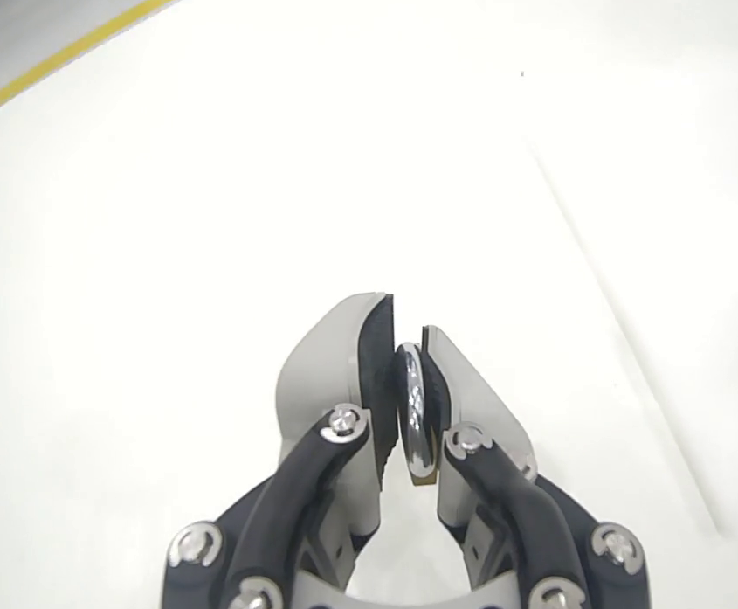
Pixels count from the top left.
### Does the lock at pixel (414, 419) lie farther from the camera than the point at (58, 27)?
No

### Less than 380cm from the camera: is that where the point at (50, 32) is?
Yes

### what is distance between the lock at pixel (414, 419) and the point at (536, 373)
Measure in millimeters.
Estimated: 92mm.

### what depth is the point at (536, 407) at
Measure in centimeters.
Roughly 16.3cm from the viewpoint.

